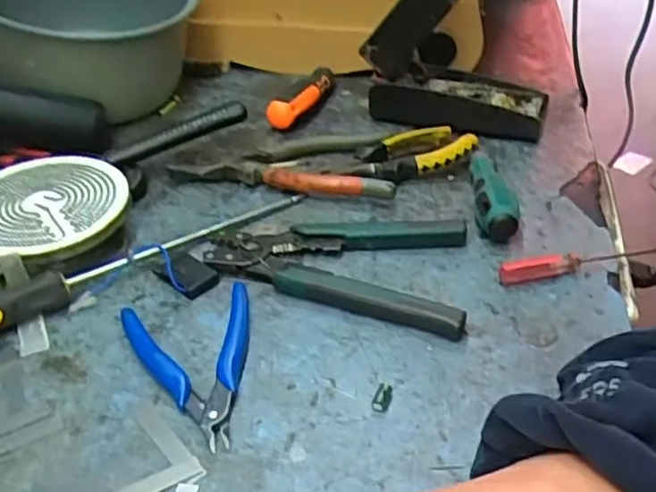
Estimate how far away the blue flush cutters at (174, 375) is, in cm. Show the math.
Edges: (123, 308), (228, 448)
Real size across the line of sight ≈ 10.3 cm
Size in pixels = √((228 − 123)² + (448 − 308)²) = 175 px
Focal length ≈ 700 px
Depth = focal length × real size / size in pixels = 700 × 10.3 / 175 = 41.2 cm
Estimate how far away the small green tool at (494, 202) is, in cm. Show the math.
Edges: (484, 152), (497, 243)
Real size across the line of sight ≈ 7.2 cm
Size in pixels = √((497 − 484)² + (243 − 152)²) = 92 px
Depth = focal length × real size / size in pixels = 700 × 7.2 / 92 = 54.8 cm
